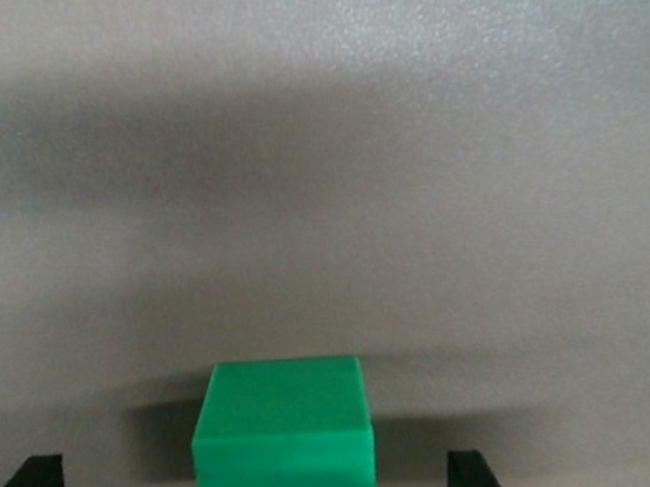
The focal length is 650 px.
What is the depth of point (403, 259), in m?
0.15
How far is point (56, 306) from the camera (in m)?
0.15
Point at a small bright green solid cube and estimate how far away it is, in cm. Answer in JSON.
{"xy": [283, 447], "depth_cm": 12.3}
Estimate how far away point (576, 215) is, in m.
0.14
